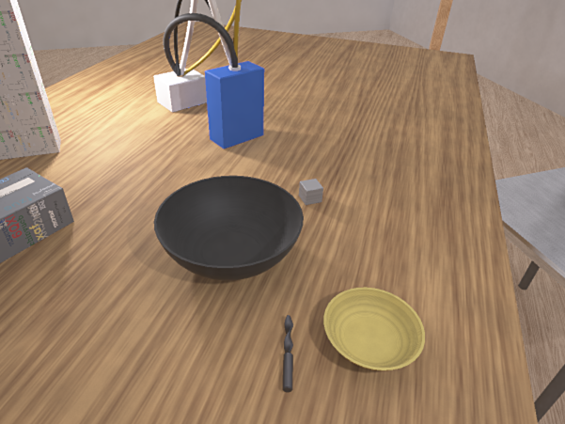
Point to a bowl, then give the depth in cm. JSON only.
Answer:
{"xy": [374, 329], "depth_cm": 49.9}

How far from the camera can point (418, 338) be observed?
468mm

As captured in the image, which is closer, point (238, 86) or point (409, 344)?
point (409, 344)

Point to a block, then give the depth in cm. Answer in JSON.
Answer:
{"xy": [310, 192], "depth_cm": 68.3}

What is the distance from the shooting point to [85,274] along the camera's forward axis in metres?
0.553

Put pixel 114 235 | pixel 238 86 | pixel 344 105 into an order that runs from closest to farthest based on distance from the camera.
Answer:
pixel 114 235 → pixel 238 86 → pixel 344 105

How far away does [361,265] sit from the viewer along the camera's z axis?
0.589 meters

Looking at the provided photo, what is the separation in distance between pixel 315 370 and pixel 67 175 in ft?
1.841

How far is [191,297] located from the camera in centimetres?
53.1

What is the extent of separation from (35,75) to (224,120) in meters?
0.332

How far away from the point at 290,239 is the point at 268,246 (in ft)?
0.153

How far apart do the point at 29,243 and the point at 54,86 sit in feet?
2.082

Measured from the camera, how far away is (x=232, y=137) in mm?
835

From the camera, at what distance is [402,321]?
498mm

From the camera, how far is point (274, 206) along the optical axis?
62.4cm

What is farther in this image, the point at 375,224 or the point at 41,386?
the point at 375,224

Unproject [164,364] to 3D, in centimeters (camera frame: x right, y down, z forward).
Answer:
(-12.9, 16.7, 45.5)

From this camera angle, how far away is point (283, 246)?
1.892 feet

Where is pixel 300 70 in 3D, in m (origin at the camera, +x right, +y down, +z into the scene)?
(0.053, -0.417, 1.228)
